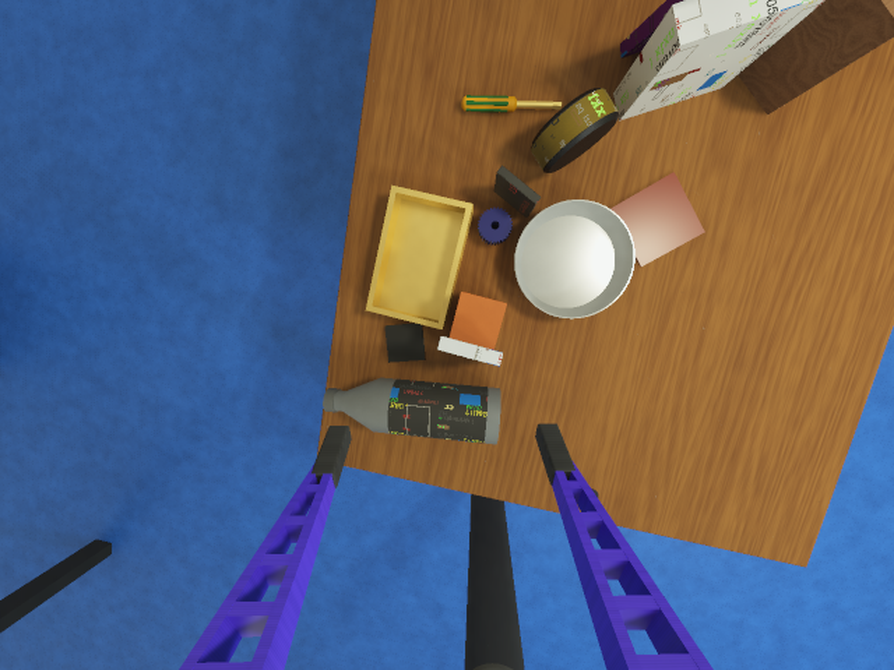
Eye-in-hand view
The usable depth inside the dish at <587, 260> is 1.1 inches.
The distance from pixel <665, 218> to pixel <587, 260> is 3.9 inches.
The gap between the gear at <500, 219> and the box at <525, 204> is 0.5 inches.
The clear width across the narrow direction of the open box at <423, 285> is 3.3 inches.
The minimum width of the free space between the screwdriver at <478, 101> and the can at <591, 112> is 0.8 inches.
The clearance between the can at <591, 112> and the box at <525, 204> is 1.3 inches.
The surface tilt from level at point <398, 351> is 0°.
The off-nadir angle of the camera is 9°.
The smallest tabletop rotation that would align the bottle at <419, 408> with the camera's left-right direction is 4°.
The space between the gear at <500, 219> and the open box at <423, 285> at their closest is 0.4 inches.
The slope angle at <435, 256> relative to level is 0°.
